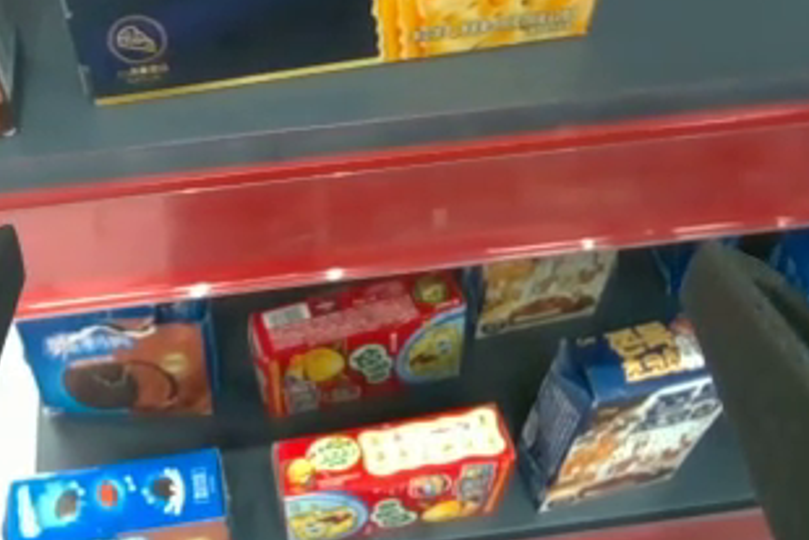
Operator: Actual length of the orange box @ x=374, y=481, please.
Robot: 14.0 centimetres.
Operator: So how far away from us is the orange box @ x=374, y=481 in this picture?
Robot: 50.4 centimetres.
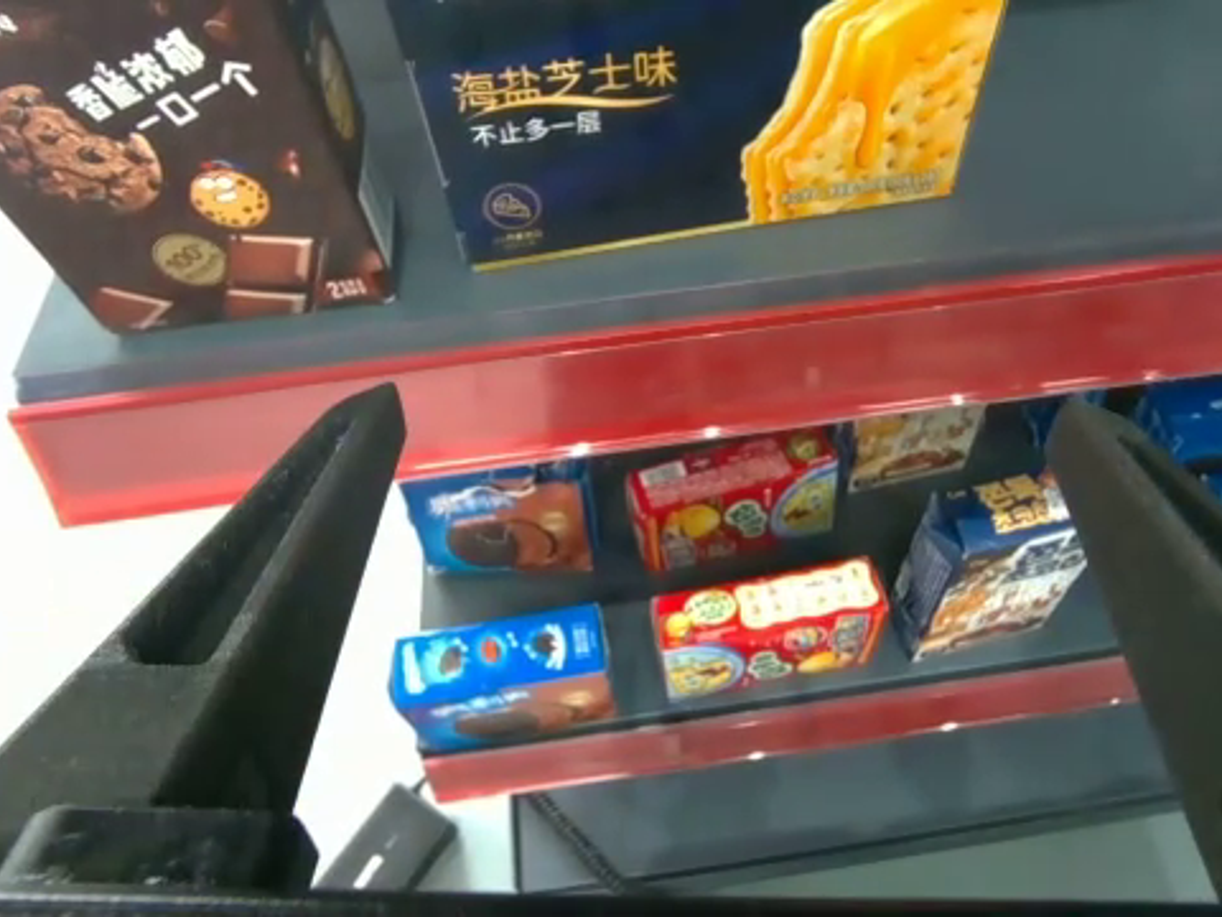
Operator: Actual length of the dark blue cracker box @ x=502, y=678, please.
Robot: 12.8 centimetres.
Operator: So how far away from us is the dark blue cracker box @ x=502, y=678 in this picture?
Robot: 48.7 centimetres.
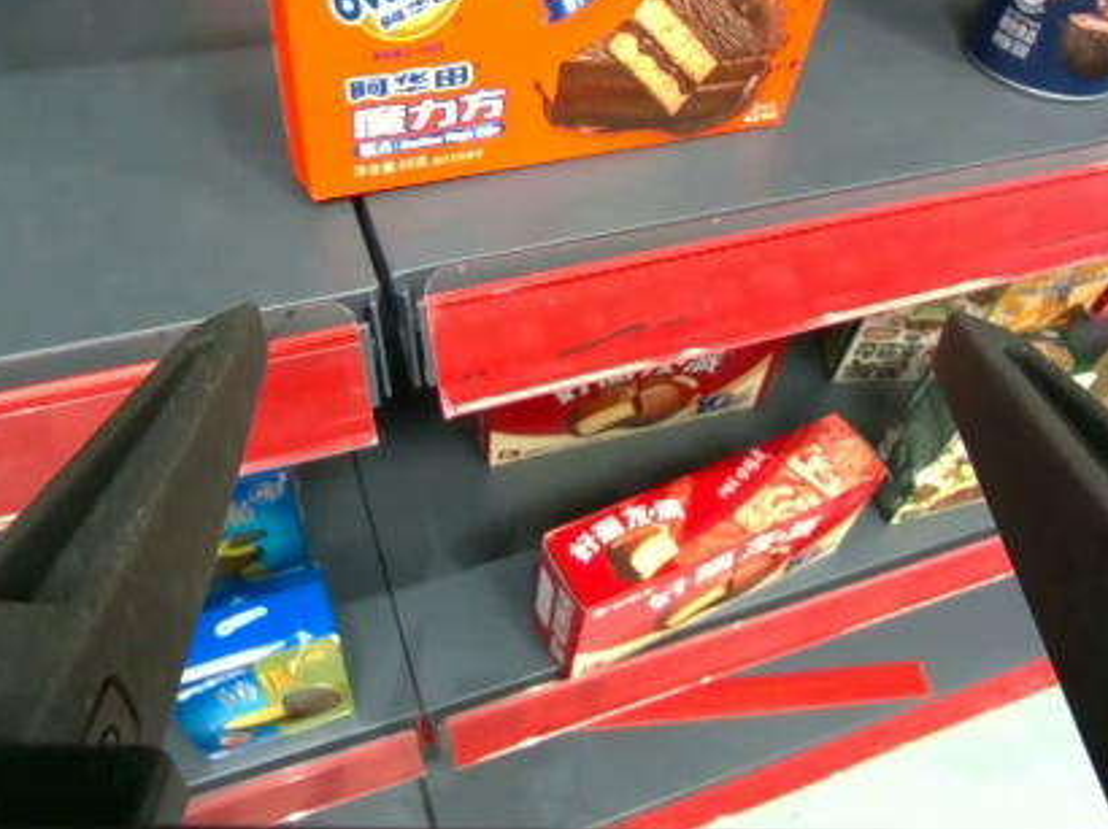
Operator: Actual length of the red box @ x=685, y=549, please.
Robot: 24.5 centimetres.
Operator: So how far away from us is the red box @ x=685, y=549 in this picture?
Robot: 53.6 centimetres.
